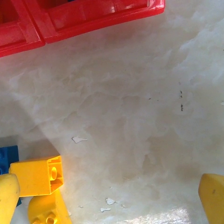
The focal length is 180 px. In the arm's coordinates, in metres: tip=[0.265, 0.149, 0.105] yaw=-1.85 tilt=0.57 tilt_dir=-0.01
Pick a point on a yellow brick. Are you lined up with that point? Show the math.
Yellow brick: at (36, 176)
Going straight down, the gripper lands at: (124, 157)
Gap right in the picture ≈ -0.079 m
Gap up in the picture ≈ -0.015 m
Picture right, in the arm's axes = (cos(yaw), sin(yaw)) = (cos(-1.85), sin(-1.85)) = (-0.276, -0.961)
Picture up, in the arm's axes = (-sin(yaw), cos(yaw)) = (0.961, -0.276)
Move = gap right × picture right + gap up × picture up = -0.079 × (-0.276, -0.961) + (-0.015) × (0.961, -0.276) = (0.007, 0.080) m
New position = tip + move = (0.265, 0.149) + (0.007, 0.080) = (0.272, 0.229) m
Distance to move = √(0.007² + 0.080²) = 0.080 m
Lined up (within 0.02 m)? 0.080 ≥ 0.02, so no
